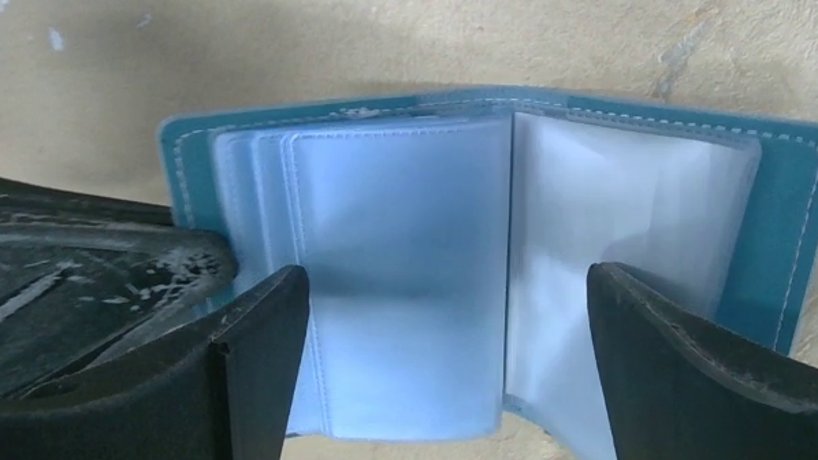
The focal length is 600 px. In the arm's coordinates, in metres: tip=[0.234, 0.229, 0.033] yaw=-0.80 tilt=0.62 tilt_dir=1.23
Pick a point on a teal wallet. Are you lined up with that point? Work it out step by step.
Teal wallet: at (447, 199)
Where the gripper would land if lowered straight down: (446, 275)
Offset right in the image ≈ 0.000 m
Offset up in the image ≈ 0.020 m
Image right, in the arm's axes = (cos(yaw), sin(yaw)) = (cos(-0.80), sin(-0.80)) = (0.697, -0.717)
Image up, in the arm's axes = (-sin(yaw), cos(yaw)) = (0.717, 0.697)
Move = offset right × image right + offset up × image up = 0.000 × (0.697, -0.717) + 0.020 × (0.717, 0.697) = (0.014, 0.014) m
Target = tip + move = (0.234, 0.229) + (0.014, 0.014) = (0.248, 0.243) m
Length of the move = √(0.014² + 0.014²) = 0.01980 m
Lined up (within 0.02 m)? 0.01980 < 0.02, so yes
